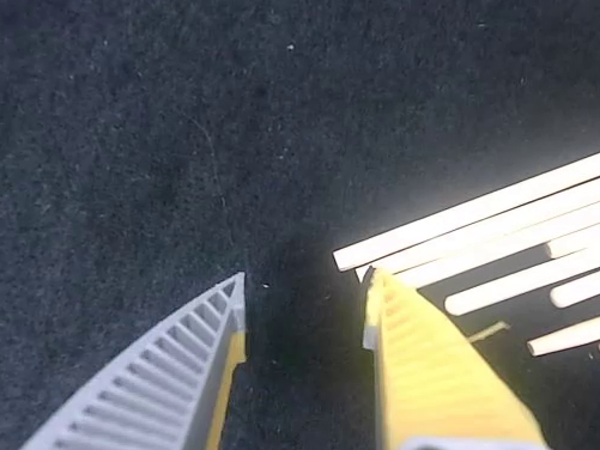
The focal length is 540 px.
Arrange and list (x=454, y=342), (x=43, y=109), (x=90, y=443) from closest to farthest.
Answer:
(x=90, y=443), (x=454, y=342), (x=43, y=109)

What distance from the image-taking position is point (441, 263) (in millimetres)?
145

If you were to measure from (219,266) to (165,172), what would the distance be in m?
0.028

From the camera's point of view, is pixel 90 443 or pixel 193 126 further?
pixel 193 126

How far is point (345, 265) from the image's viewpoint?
0.144 metres

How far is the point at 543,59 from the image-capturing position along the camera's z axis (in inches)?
5.69

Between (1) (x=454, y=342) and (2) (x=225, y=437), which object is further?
(2) (x=225, y=437)

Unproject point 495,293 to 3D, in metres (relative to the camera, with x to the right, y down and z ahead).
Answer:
(0.052, 0.018, 0.146)

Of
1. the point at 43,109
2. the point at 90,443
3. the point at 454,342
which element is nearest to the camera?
the point at 90,443

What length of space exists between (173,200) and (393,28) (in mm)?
73

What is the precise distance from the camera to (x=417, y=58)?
5.60 inches

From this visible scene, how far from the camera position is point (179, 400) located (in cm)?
9.0

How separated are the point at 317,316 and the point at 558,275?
0.066 meters

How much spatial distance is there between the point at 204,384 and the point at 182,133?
69 mm

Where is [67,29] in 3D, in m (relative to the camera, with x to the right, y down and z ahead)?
(-0.058, -0.049, 0.136)

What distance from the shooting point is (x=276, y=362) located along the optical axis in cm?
14.4

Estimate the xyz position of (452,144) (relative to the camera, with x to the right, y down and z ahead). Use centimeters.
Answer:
(4.0, -2.1, 14.4)

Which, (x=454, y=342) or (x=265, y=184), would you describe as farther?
(x=265, y=184)

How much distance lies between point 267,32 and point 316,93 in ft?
0.065

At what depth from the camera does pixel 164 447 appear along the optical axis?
0.080 m

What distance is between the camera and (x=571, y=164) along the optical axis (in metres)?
0.146

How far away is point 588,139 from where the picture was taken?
0.146 m

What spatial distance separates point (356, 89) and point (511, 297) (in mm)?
70
